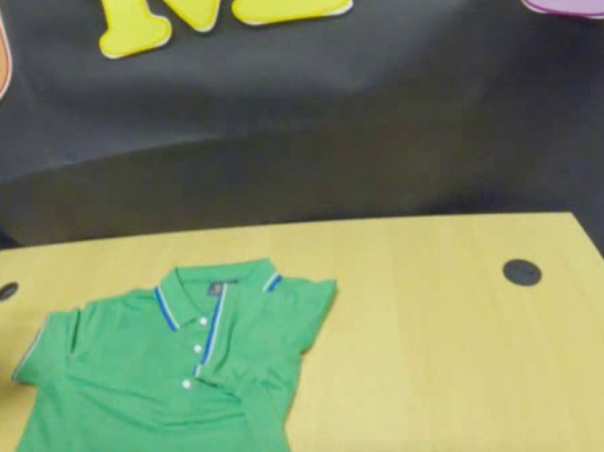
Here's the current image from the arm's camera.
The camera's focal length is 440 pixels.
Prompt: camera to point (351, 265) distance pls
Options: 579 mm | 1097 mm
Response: 579 mm

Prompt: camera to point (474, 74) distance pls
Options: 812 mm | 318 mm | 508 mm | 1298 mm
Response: 508 mm

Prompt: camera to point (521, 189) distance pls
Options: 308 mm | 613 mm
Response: 613 mm

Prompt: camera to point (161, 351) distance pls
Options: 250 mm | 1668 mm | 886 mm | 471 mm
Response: 471 mm

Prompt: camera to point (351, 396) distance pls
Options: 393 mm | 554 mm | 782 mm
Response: 393 mm

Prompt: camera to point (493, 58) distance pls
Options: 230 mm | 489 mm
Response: 489 mm

